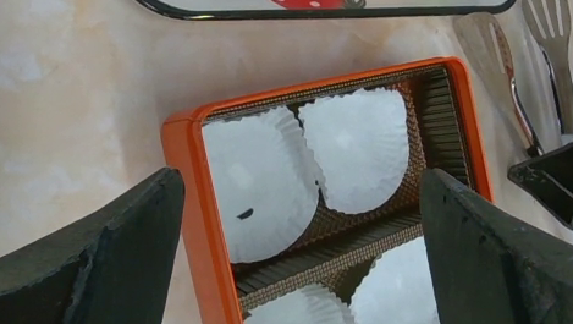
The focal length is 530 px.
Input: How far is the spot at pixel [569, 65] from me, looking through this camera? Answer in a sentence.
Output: The spot at pixel [569, 65] has a depth from the camera of 50.3 centimetres.
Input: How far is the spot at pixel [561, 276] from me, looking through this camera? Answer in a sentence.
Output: The spot at pixel [561, 276] has a depth from the camera of 7.6 centimetres.
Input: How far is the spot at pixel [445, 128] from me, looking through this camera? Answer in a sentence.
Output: The spot at pixel [445, 128] has a depth from the camera of 37.8 centimetres.
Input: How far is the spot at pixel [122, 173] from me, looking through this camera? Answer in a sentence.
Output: The spot at pixel [122, 173] has a depth from the camera of 30.2 centimetres.
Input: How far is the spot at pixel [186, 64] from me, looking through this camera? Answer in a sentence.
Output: The spot at pixel [186, 64] has a depth from the camera of 31.9 centimetres.
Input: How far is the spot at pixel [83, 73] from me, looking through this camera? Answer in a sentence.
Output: The spot at pixel [83, 73] has a depth from the camera of 29.1 centimetres.
